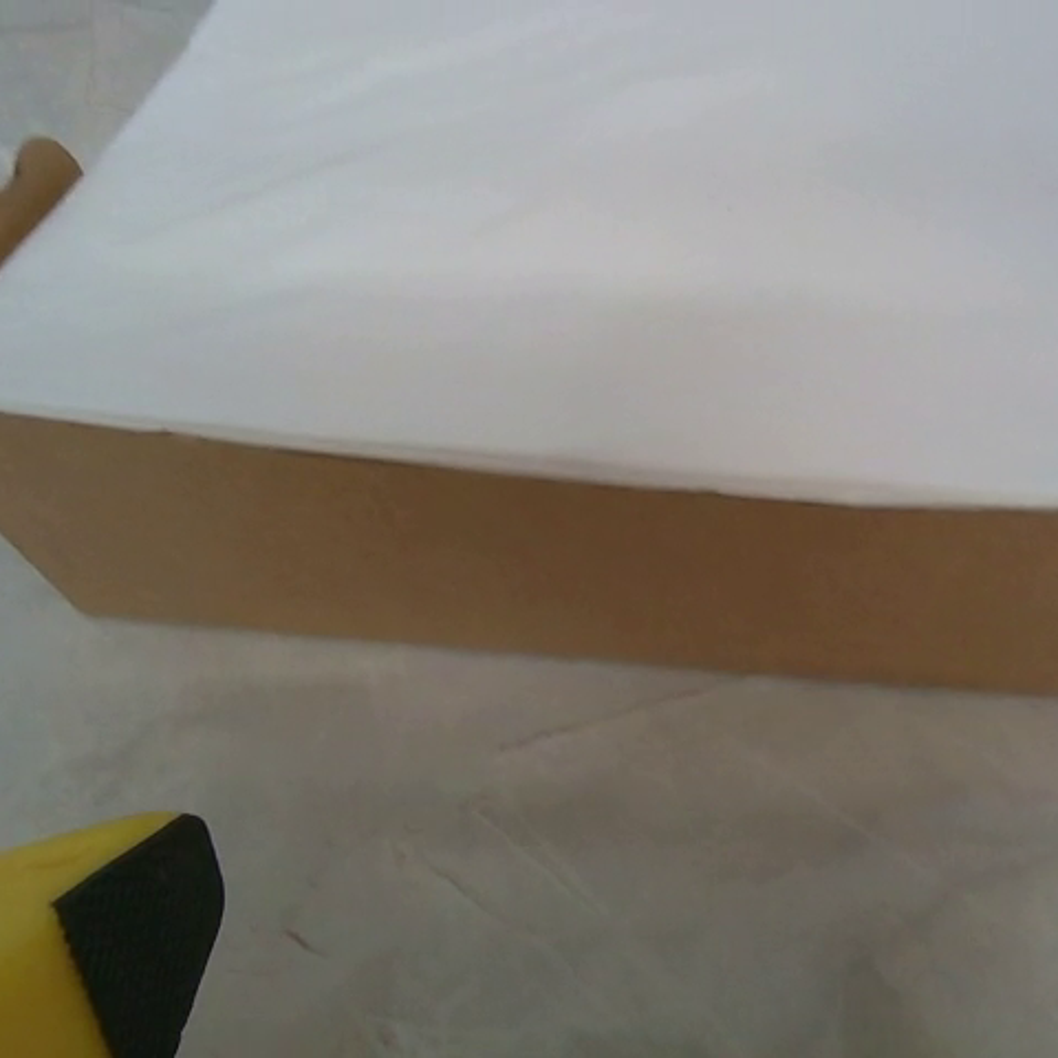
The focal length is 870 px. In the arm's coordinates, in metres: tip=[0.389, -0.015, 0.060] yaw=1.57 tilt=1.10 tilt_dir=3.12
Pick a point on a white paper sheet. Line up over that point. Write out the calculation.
White paper sheet: pixel (840, 252)
Where the gripper would land: (627, 942)
Error right in the image ≈ 0.029 m
Error up in the image ≈ 0.084 m
Image right, in the arm's axes = (cos(yaw), sin(yaw)) = (cos(1.57), sin(1.57)) = (0.001, 1.000)
Image up, in the arm's axes = (-sin(yaw), cos(yaw)) = (-1.000, 0.001)
Move = error right × image right + error up × image up = 0.029 × (0.001, 1.000) + 0.084 × (-1.000, 0.001) = (-0.084, 0.029) m
Goal = tip + move = (0.389, -0.015) + (-0.084, 0.029) = (0.305, 0.014) m
Distance to move = √((-0.084)² + 0.029²) = 0.089 m
Lined up already (within 0.02 m)? 0.089 ≥ 0.02, so no
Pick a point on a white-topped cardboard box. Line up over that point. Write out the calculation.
White-topped cardboard box: pixel (840, 340)
Where the gripper would land: (627, 942)
Error right in the image ≈ 0.026 m
Error up in the image ≈ 0.064 m
Image right, in the arm's axes = (cos(yaw), sin(yaw)) = (cos(1.57), sin(1.57)) = (0.001, 1.000)
Image up, in the arm's axes = (-sin(yaw), cos(yaw)) = (-1.000, 0.001)
Move = error right × image right + error up × image up = 0.026 × (0.001, 1.000) + 0.064 × (-1.000, 0.001) = (-0.064, 0.026) m
Goal = tip + move = (0.389, -0.015) + (-0.064, 0.026) = (0.325, 0.011) m
Distance to move = √((-0.064)² + 0.026²) = 0.069 m
Lined up already (within 0.02 m)? 0.069 ≥ 0.02, so no
